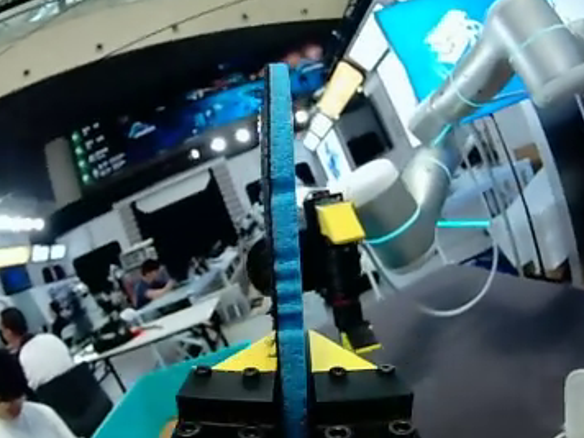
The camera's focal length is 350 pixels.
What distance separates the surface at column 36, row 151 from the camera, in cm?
Approx. 536.0 centimeters
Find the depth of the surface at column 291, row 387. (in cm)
Approx. 8.2 centimeters
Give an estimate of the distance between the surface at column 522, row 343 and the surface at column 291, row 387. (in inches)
Approx. 23.2 inches
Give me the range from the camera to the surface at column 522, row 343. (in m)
Approx. 0.478 meters
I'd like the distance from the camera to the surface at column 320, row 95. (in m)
Approx. 6.227 meters
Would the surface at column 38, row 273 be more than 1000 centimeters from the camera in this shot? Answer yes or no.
No
